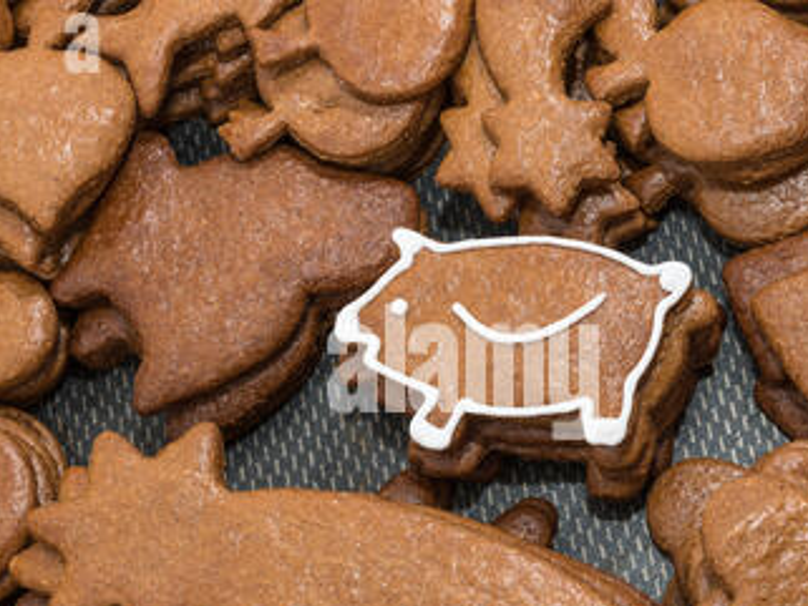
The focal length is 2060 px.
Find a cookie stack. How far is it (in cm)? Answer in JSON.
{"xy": [225, 275], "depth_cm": 36.1}
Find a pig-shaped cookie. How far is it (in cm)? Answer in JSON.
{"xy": [537, 358], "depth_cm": 33.8}
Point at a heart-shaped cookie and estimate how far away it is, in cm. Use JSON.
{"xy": [31, 132], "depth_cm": 35.9}
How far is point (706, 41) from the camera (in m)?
0.345
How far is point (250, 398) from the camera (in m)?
0.366
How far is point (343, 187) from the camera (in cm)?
36.1
